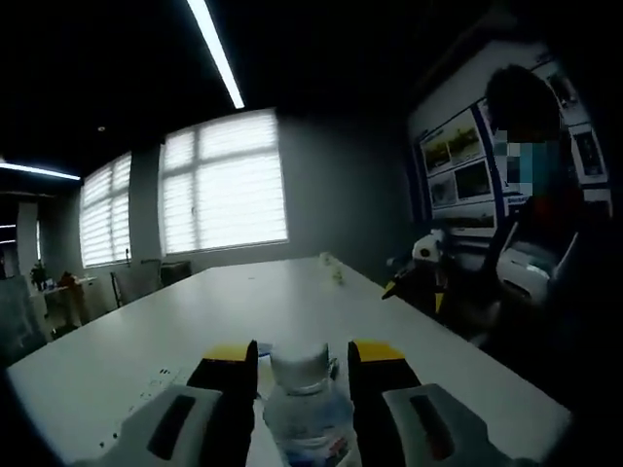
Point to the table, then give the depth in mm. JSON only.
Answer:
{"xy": [196, 312], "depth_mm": 625}

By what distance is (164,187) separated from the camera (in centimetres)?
220.4

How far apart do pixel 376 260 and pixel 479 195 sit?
1406mm

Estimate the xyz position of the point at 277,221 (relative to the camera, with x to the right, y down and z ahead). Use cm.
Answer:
(-33.5, -28.8, 230.9)

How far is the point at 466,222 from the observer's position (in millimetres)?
1443

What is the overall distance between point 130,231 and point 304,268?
261.6 centimetres

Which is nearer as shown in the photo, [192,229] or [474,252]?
[474,252]

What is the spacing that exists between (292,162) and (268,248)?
1.033 meters

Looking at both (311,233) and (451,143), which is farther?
(311,233)

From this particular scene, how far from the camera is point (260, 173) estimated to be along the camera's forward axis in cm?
226.9

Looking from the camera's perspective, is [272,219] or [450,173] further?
[272,219]

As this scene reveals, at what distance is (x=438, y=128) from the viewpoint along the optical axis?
59.66 inches

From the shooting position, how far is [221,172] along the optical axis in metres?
2.243

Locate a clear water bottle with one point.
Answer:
(300, 394)

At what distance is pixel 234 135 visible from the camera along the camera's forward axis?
2225 millimetres

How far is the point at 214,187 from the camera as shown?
2247mm

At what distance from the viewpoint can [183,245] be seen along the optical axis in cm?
225.5

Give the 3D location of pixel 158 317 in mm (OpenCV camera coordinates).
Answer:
(-531, 252, 558)

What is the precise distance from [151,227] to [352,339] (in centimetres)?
279.2
